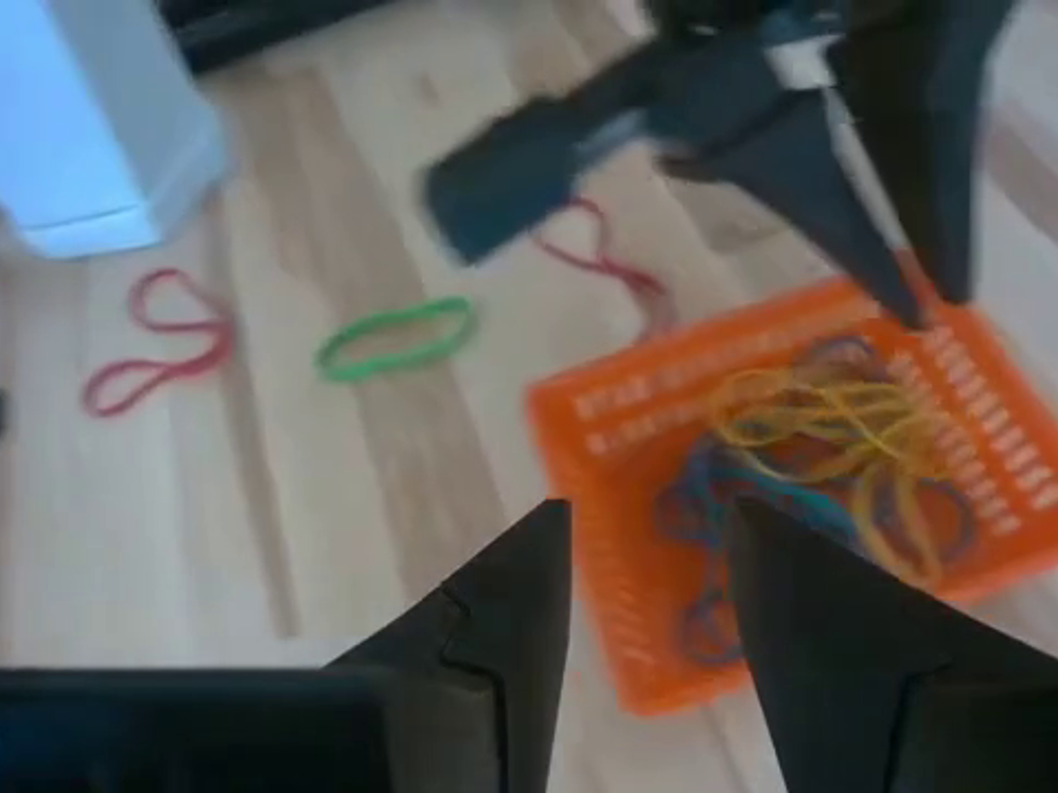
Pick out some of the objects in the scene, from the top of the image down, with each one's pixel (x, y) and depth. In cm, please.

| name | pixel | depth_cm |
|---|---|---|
| red rubber band | [652, 297] | 32.8 |
| red rubber band | [217, 328] | 35.6 |
| green rubber band | [425, 354] | 33.0 |

